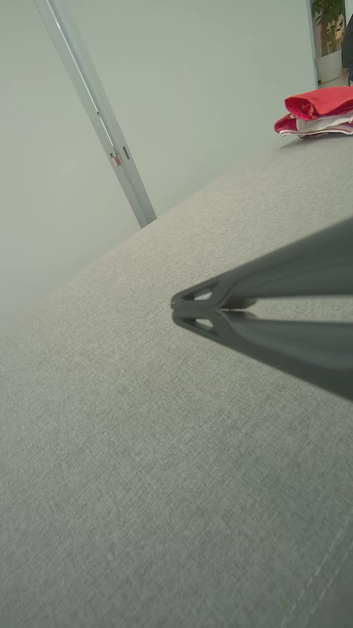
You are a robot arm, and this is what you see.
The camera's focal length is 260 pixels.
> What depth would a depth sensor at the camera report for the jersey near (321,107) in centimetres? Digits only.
47.2
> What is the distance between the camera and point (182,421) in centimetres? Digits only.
16.8
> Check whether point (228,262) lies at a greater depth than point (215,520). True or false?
true
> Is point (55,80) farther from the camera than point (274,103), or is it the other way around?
point (274,103)
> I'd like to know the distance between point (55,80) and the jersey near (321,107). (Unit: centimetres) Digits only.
59.0
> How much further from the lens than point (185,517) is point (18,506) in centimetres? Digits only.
2.9
